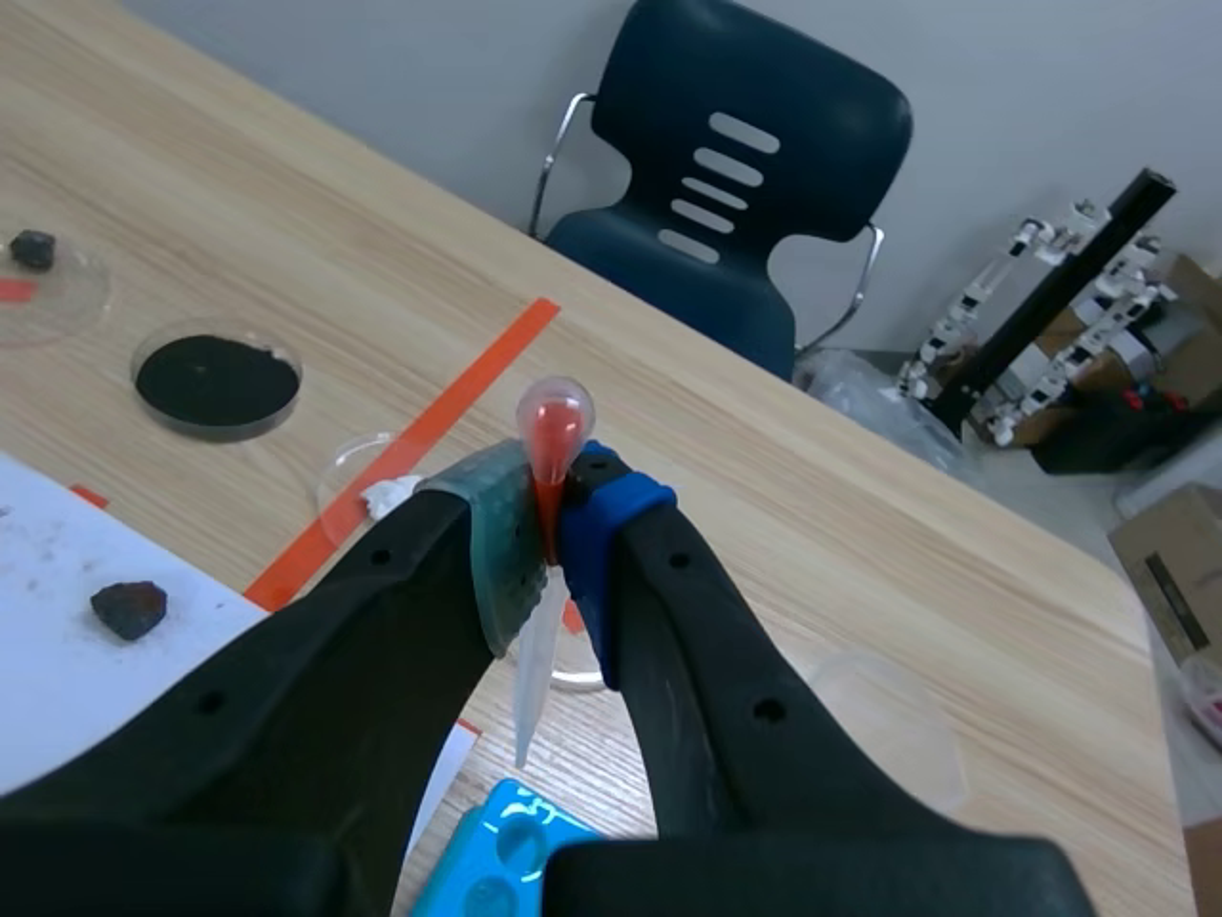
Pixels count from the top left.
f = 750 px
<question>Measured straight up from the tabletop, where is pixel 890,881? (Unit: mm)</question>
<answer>322</answer>
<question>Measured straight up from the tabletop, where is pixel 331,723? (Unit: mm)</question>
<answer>287</answer>
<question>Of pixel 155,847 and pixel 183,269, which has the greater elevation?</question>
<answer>pixel 155,847</answer>
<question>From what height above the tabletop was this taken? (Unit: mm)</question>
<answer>363</answer>
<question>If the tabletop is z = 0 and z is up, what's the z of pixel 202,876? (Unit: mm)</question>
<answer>308</answer>
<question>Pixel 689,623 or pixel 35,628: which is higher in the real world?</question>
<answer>pixel 689,623</answer>
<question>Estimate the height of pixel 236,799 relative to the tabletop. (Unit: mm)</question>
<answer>294</answer>
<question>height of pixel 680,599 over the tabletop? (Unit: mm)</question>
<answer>299</answer>
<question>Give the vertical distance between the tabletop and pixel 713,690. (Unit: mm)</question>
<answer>305</answer>
